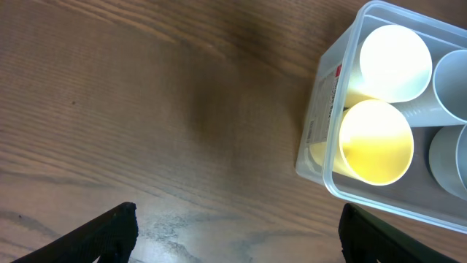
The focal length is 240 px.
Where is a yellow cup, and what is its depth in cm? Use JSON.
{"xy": [375, 150], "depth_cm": 25.4}
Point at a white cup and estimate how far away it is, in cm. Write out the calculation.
Location: (392, 65)
Endpoints: (382, 26), (390, 102)
Span in pixels = sqrt((390 - 382)^2 + (102 - 26)^2) = 76 px
Physical span ≈ 7.3 cm
Depth = focal length * physical span / span in pixels = 240 * 7.3 / 76 = 23.1 cm
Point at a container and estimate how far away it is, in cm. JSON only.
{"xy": [414, 197], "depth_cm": 30.9}
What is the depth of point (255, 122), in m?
0.292
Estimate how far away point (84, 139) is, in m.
0.263
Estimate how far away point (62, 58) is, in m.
0.269
